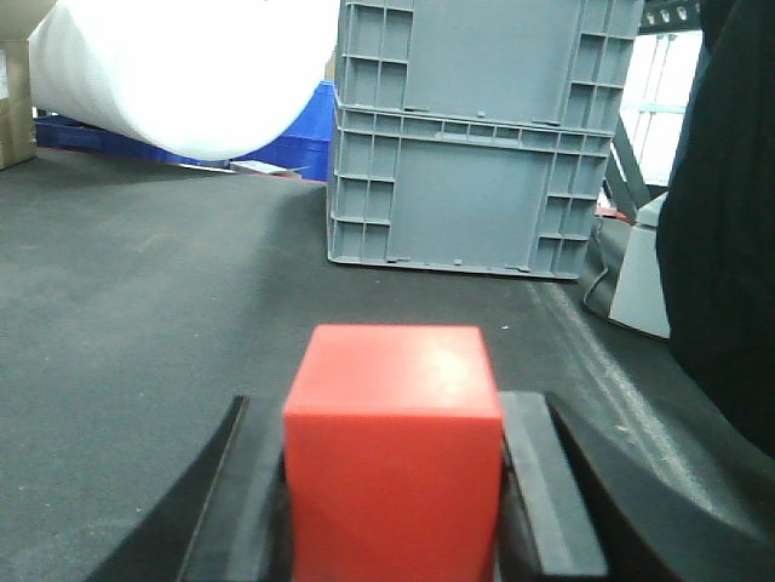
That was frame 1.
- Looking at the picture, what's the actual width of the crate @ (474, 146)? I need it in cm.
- Just about 21.7 cm.
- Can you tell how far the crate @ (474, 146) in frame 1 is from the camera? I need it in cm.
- The camera is 85.7 cm from the crate @ (474, 146) in frame 1.
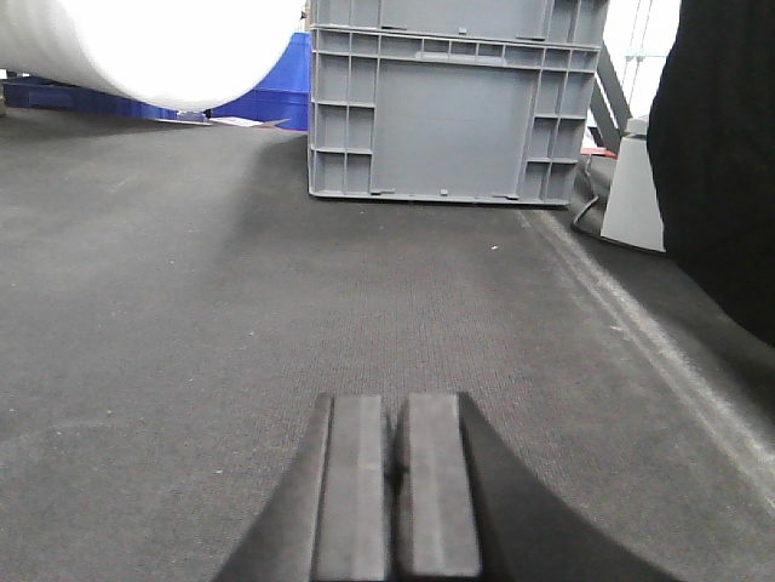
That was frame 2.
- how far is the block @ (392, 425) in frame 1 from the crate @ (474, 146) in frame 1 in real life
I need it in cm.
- I get 80.6 cm.
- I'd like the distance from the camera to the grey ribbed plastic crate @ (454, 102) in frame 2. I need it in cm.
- 84.2 cm, roughly.
